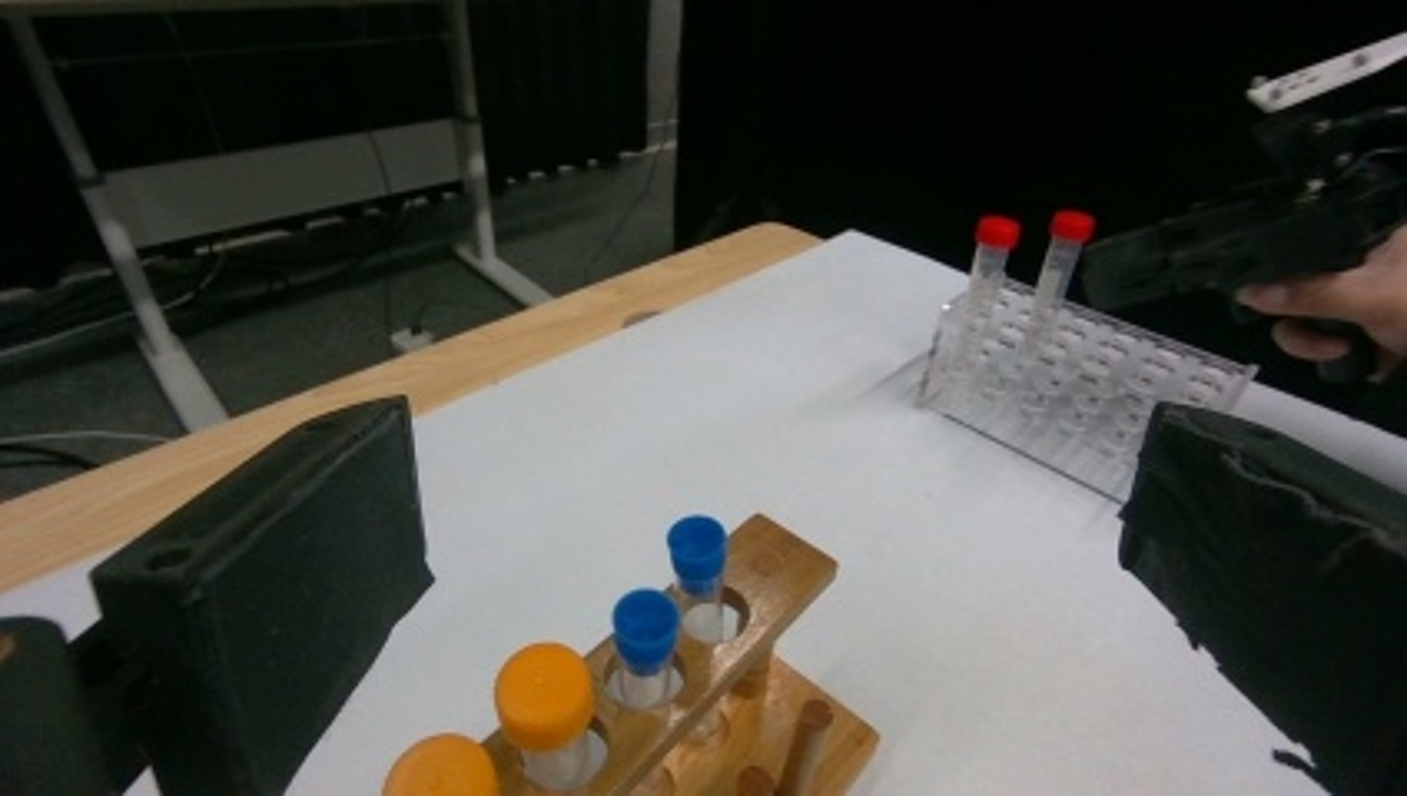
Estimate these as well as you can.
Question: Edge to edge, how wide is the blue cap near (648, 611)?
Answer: 1.4 cm

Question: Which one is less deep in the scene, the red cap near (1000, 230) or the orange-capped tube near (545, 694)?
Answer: the orange-capped tube

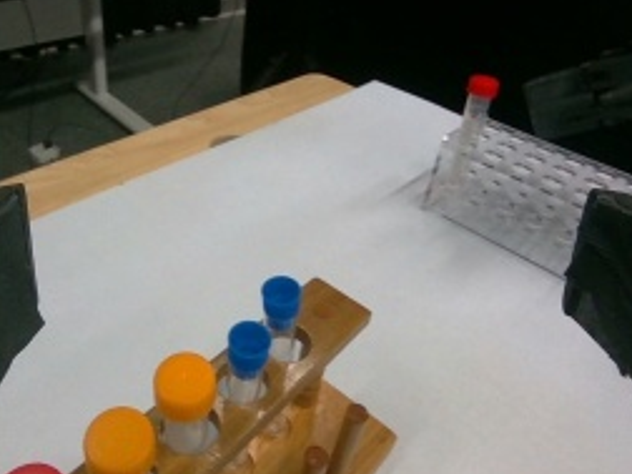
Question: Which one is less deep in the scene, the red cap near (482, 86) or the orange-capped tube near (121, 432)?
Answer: the orange-capped tube

